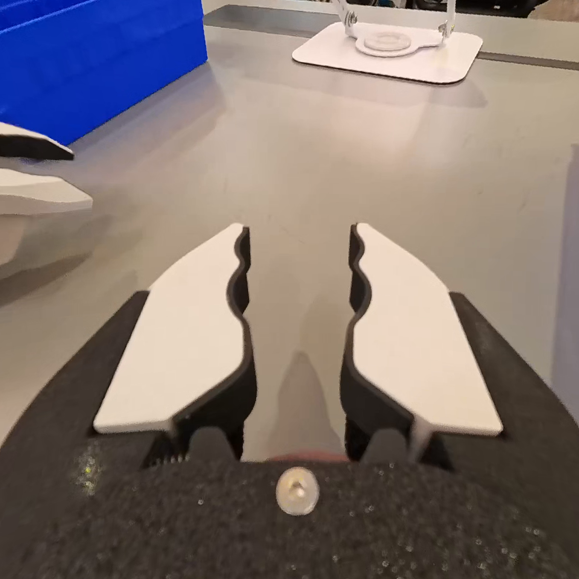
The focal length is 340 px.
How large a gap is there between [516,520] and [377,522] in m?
0.019

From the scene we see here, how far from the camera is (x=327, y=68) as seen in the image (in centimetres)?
41.2

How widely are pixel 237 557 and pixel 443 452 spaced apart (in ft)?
0.118

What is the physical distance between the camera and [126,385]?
0.072 metres

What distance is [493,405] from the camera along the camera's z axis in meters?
0.066

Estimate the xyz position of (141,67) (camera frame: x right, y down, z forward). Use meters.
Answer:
(-0.166, -0.251, 0.366)

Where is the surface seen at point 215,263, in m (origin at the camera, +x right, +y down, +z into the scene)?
(-0.022, -0.009, 0.104)

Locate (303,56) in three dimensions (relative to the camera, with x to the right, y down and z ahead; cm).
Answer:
(1.9, -31.5, 42.9)

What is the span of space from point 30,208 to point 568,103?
0.472m

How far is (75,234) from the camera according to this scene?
264mm

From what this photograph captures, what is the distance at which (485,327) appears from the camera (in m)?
0.082

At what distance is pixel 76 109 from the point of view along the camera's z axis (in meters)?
0.328

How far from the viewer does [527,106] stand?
324 mm

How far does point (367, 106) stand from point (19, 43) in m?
0.311

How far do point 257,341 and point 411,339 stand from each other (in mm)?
132

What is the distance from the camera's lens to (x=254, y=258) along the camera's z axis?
0.237 metres

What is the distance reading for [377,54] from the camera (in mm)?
409

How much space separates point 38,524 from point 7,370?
0.630 feet
